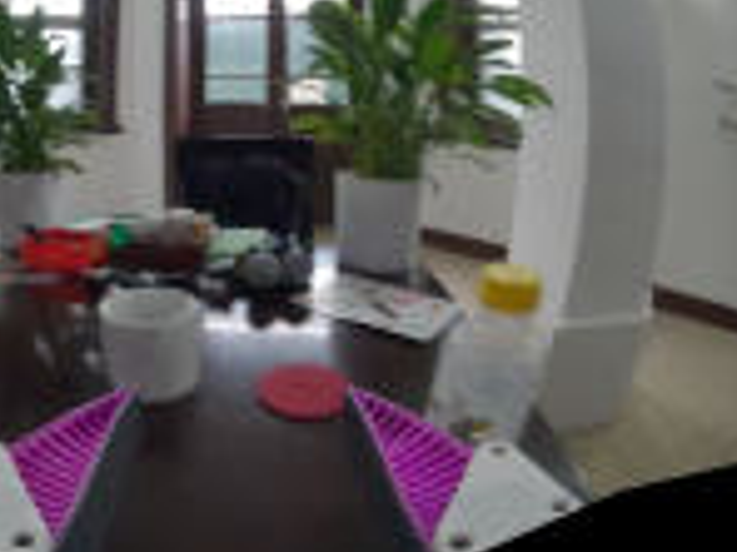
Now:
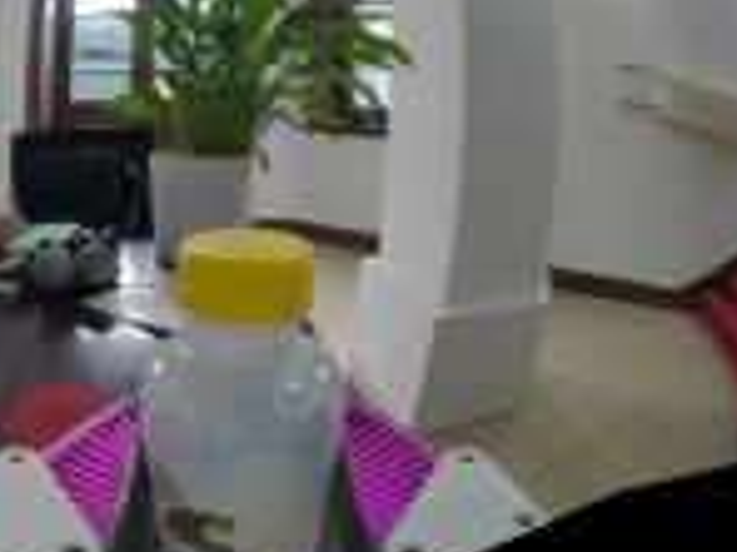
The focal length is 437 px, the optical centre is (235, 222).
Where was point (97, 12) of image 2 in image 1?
[229, 16]
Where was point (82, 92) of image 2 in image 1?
[216, 93]
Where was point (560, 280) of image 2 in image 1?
[660, 300]
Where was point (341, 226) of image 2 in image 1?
[472, 236]
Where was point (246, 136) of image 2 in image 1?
[418, 162]
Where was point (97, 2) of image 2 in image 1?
[228, 6]
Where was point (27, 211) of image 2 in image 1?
[193, 212]
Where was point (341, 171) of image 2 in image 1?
[469, 179]
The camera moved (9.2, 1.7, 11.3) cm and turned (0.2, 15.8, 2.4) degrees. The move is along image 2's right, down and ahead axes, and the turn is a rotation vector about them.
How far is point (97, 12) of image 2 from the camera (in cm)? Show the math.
Match in image 1: (229, 16)
Lens distortion: too large to triangulate
Depth by eye ≈ 335.5 cm
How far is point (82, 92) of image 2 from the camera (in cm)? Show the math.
Match in image 1: (216, 93)
Lens distortion: too large to triangulate
Depth by eye ≈ 349.8 cm
